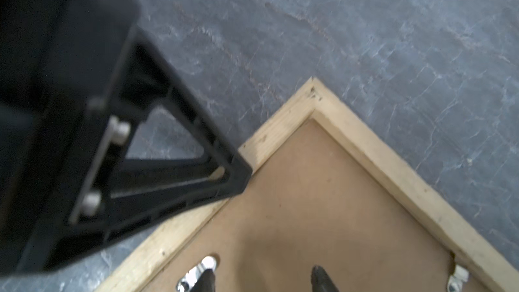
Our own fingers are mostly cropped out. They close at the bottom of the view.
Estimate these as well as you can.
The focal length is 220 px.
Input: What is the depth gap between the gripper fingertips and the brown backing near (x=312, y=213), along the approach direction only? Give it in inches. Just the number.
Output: 1.5
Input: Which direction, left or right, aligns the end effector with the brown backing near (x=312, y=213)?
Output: right
